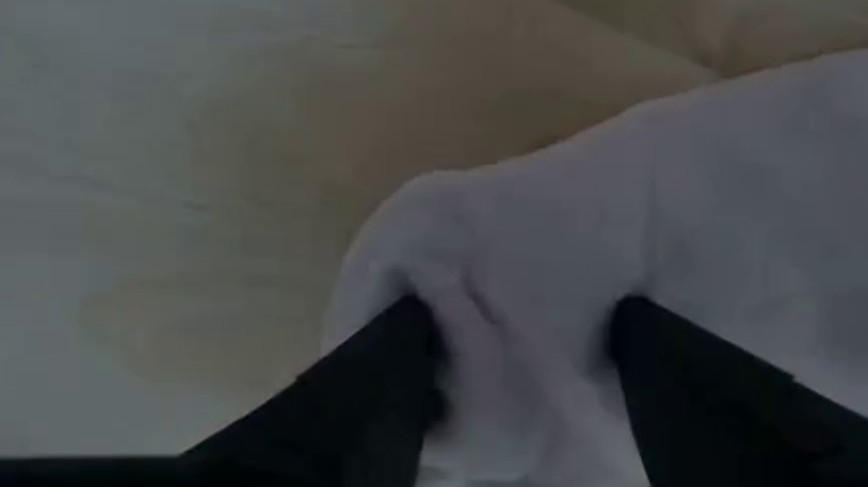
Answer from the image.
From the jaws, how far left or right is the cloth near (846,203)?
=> Seen from the wrist camera, the cloth near (846,203) is offset from the fingertips by 4.5 cm right.
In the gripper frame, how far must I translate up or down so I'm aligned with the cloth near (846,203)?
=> The up/down offset of the cloth near (846,203) from the tool axis, in the gripper's own frame, is 2.3 cm up.
